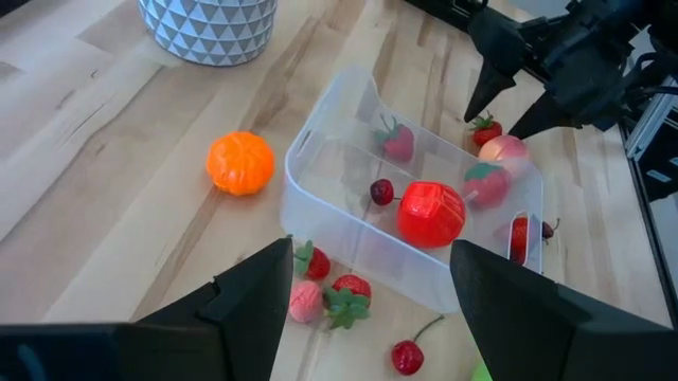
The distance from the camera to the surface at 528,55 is 33.4 cm.
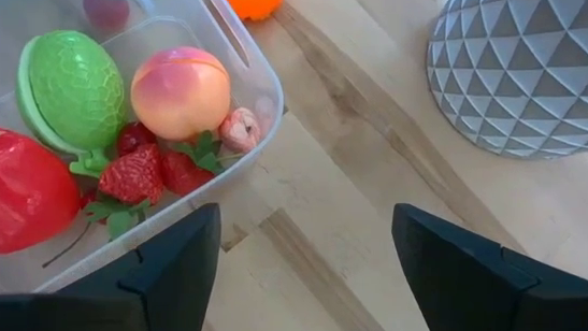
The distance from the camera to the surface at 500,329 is 6.6 cm.
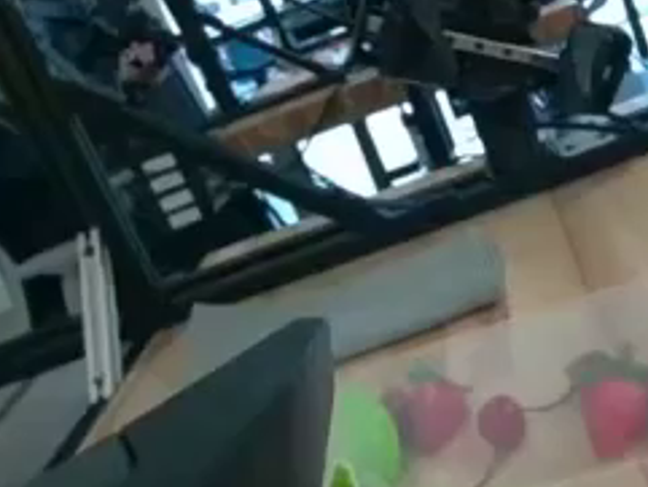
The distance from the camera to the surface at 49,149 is 79.9 cm.
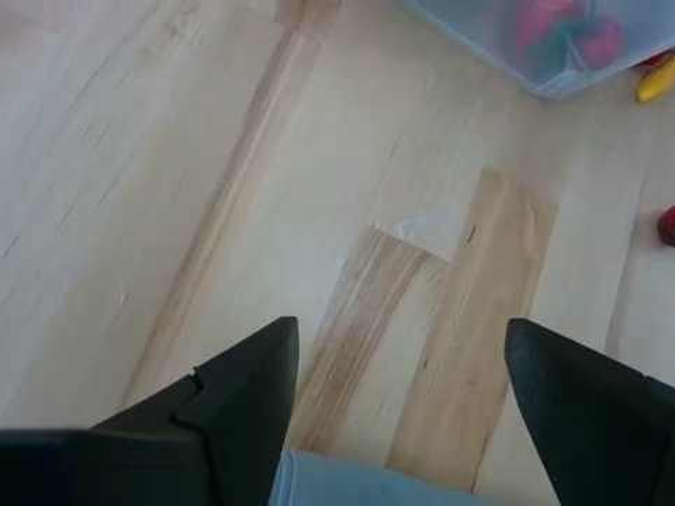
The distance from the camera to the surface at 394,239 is 19.1 cm.
